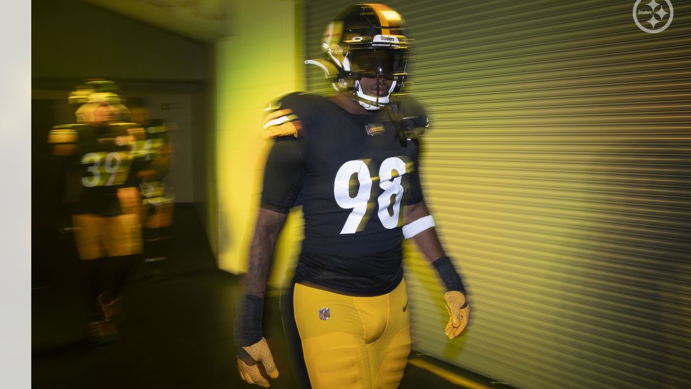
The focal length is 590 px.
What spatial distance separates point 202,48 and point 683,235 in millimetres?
5587

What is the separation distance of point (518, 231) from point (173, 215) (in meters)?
8.27

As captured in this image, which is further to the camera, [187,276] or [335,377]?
[187,276]

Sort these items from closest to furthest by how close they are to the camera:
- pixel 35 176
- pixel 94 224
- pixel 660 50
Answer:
pixel 660 50
pixel 94 224
pixel 35 176

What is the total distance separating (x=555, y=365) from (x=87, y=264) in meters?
3.26

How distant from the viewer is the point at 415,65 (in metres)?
3.73

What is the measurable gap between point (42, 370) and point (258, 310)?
2.84 metres

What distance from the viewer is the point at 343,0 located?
4288 mm

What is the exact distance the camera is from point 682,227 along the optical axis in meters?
2.56

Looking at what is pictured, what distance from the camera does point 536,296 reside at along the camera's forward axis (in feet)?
10.4

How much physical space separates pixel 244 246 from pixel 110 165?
2.09 meters

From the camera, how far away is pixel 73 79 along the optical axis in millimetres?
9896

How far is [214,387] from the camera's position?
142 inches

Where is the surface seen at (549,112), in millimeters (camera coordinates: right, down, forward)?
(1061, -425, 3024)

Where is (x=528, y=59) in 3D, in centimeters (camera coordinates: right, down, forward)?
(97, -72, 310)

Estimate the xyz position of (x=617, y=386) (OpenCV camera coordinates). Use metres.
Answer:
(1.32, 0.93, 2.82)

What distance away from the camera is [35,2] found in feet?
28.4

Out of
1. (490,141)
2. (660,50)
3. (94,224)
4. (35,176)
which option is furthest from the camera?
(35,176)

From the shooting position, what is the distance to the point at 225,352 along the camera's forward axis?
166 inches

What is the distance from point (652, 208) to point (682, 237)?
0.59 feet

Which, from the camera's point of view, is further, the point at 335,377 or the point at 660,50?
the point at 660,50

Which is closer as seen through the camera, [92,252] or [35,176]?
[92,252]

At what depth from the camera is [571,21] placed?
2.88 metres
